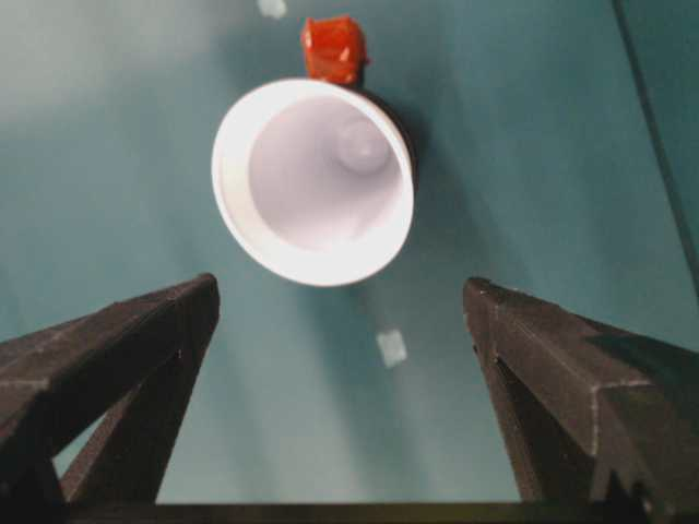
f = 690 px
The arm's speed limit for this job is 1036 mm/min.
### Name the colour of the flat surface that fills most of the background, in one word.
Teal

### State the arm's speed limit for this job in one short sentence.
The arm's speed limit is 1036 mm/min.

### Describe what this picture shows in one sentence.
A cup with a white interior and a small orange-red object beside it are on a teal surface, with two dark gripper fingers open in the foreground.

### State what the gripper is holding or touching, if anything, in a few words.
Nothing; it's empty.

### How far away does the cup seen at (x=315, y=180) sit from the point where this was shot?
In camera coordinates, the cup seen at (x=315, y=180) has a depth of 32.4cm.

